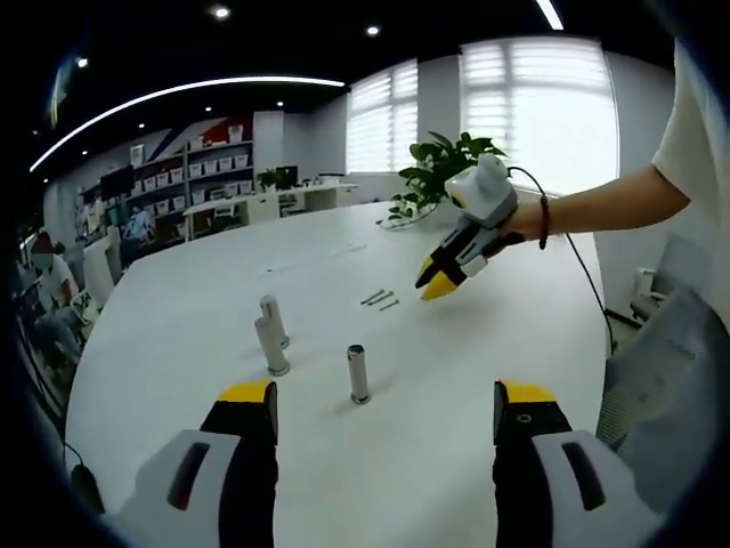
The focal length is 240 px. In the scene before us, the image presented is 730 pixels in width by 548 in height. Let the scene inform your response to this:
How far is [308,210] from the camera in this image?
12.846 feet

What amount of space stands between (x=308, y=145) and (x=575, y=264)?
5673 mm

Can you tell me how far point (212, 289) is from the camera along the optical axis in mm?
394

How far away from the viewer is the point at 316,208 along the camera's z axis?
3667 millimetres

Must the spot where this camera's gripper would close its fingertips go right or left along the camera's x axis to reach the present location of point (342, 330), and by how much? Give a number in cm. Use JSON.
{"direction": "left", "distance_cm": 5.3}

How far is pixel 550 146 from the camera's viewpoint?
1.59 metres

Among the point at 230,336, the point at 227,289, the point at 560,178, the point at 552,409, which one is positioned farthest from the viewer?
the point at 560,178

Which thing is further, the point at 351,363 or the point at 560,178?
the point at 560,178

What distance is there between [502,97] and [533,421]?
110.22 inches

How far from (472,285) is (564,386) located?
0.26 metres

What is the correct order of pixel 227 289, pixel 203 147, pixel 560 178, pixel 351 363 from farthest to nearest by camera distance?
1. pixel 203 147
2. pixel 560 178
3. pixel 227 289
4. pixel 351 363

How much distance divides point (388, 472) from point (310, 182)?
4.02 meters

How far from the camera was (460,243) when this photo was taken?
1.027ft

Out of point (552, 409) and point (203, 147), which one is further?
point (203, 147)

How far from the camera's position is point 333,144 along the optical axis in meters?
4.18

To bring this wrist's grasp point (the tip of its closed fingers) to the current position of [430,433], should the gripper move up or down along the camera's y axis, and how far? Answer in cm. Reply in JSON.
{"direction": "down", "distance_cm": 7.2}

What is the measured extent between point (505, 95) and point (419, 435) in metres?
2.80

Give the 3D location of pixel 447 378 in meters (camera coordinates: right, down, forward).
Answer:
(0.069, 0.104, 0.228)

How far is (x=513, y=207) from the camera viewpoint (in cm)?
24.9

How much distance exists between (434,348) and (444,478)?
158 mm

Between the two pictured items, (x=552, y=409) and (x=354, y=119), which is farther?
(x=354, y=119)

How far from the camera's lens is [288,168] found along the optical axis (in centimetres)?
321.7

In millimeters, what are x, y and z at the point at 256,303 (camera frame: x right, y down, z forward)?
(-206, 41, 358)

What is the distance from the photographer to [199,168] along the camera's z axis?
3.36 metres

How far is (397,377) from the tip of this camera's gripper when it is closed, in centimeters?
12.5

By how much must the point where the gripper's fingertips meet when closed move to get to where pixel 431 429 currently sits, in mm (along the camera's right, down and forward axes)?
(40, 71, 58)

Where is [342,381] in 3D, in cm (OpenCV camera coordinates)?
(-3.9, 10.5, 22.6)
